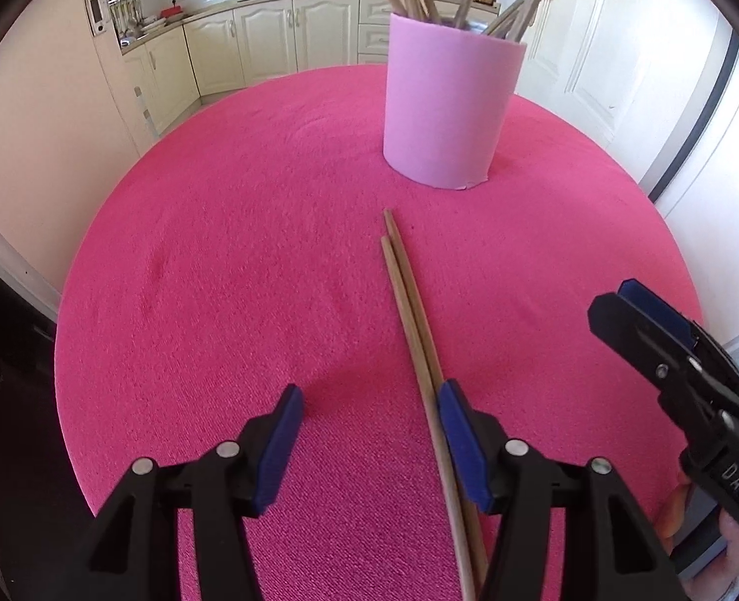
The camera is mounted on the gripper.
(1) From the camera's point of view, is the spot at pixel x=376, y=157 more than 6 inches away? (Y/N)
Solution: Y.
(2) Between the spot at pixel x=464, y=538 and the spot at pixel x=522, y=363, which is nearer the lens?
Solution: The spot at pixel x=464, y=538.
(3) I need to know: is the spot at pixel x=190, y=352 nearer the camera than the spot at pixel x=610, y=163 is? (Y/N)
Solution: Y.
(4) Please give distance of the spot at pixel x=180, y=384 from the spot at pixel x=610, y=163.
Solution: 17.8 inches.
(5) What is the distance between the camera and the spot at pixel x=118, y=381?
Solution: 4.7 inches.
